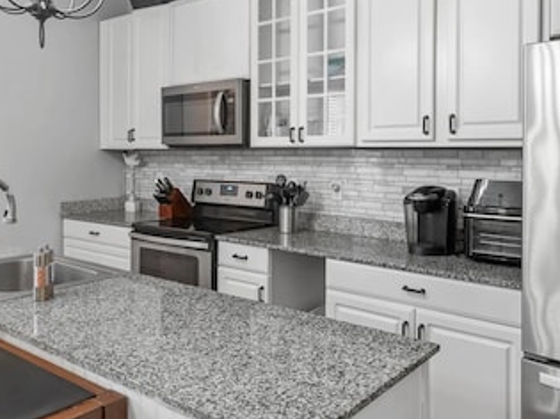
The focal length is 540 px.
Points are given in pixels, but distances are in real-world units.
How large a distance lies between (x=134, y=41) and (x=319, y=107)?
5.53ft

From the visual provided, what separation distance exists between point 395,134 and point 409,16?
1.84ft

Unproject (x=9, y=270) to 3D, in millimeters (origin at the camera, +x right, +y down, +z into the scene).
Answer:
(-1072, 239, 2092)

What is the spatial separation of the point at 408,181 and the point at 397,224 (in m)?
0.24

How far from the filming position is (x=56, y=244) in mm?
3954

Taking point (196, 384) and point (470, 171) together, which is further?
point (470, 171)

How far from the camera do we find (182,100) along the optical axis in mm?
3476

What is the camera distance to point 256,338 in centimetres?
133

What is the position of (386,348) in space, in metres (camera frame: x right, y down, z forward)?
(0.24, 0.31, 1.30)

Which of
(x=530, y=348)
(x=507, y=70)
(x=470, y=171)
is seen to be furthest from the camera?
(x=470, y=171)

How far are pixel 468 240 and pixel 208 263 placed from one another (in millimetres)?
1345

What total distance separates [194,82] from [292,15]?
0.83m

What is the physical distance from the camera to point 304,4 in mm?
2945

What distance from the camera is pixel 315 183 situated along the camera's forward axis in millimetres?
3342

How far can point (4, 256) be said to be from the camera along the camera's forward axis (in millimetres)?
2157

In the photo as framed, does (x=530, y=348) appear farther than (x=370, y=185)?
No

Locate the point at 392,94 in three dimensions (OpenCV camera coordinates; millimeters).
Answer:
(539, -568, 2661)

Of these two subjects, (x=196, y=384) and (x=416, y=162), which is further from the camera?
(x=416, y=162)

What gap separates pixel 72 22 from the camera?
3.81m

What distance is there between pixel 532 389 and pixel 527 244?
0.49m

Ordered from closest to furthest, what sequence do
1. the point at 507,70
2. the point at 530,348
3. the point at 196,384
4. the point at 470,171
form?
the point at 196,384 → the point at 530,348 → the point at 507,70 → the point at 470,171

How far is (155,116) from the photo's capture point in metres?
3.75

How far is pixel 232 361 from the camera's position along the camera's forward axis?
1.18 m
